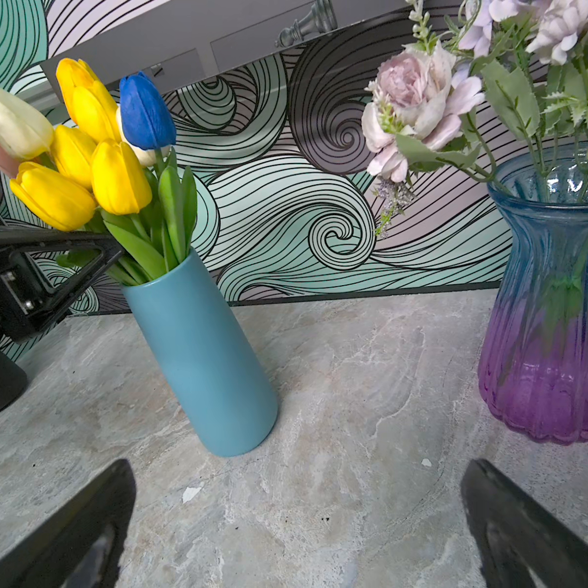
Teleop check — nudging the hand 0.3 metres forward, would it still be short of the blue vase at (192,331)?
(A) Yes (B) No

B

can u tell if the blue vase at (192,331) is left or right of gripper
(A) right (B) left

B

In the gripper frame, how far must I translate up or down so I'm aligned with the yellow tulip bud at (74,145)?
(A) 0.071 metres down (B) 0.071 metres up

B

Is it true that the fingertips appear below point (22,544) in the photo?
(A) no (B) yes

A

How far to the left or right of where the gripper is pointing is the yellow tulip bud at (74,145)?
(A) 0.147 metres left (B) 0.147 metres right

A

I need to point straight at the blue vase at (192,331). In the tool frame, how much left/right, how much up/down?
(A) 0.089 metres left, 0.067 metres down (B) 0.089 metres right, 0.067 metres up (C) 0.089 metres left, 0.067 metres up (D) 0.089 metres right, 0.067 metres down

A

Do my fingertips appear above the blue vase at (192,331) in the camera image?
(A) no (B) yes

A

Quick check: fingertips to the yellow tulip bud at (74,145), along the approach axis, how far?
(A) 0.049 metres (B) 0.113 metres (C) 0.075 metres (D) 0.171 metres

D

